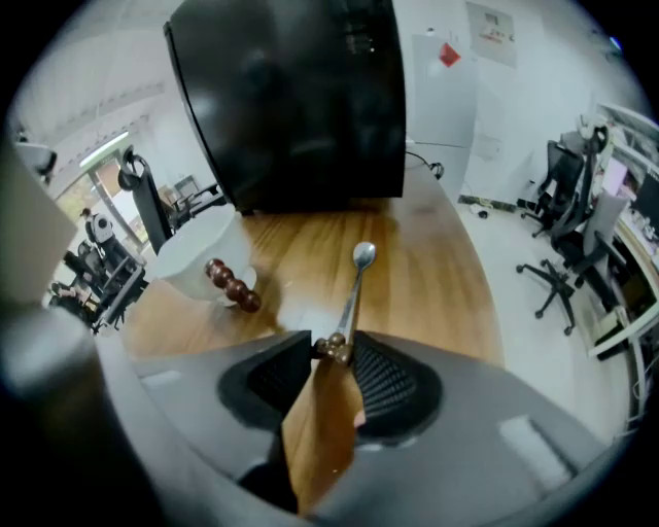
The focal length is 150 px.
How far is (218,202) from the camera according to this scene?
614 millimetres

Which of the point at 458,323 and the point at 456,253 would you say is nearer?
the point at 458,323

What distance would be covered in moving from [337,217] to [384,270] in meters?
0.126

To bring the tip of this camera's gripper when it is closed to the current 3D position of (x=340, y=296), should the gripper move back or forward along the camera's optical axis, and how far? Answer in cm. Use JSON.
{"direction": "forward", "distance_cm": 4.2}

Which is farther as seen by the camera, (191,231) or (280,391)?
(191,231)

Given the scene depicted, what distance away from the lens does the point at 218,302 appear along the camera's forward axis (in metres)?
0.165

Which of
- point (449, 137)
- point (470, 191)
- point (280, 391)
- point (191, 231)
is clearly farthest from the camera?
point (470, 191)

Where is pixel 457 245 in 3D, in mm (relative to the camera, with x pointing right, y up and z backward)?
(157, 15, -163)

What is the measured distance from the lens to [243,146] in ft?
0.671

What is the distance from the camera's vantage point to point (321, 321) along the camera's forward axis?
134mm

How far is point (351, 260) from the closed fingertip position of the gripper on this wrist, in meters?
0.091

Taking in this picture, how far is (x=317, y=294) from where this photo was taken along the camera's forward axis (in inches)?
6.09

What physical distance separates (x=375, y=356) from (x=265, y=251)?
0.655ft

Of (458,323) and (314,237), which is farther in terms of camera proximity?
(314,237)

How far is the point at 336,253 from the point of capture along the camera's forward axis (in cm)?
19.0

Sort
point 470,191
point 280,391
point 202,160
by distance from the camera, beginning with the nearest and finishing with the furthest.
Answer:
point 280,391 → point 470,191 → point 202,160

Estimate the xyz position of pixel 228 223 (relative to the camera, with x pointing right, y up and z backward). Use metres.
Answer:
(-0.090, 0.029, -0.118)

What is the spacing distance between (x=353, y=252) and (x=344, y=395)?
0.143 metres

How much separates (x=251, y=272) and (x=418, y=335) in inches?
7.64

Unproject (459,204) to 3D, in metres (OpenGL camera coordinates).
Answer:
(1.411, 0.588, -1.380)

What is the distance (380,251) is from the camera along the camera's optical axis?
0.179 m

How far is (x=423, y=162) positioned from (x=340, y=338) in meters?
0.548

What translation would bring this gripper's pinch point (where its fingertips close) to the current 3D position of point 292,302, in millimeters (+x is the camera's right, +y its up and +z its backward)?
(-34, 7, -47)

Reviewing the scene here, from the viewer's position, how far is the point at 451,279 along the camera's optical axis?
0.444 feet

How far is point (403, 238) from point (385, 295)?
88mm

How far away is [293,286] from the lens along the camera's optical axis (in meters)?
0.167

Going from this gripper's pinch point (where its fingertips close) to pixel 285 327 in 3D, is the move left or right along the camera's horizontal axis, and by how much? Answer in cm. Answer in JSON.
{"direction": "left", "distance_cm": 3.7}
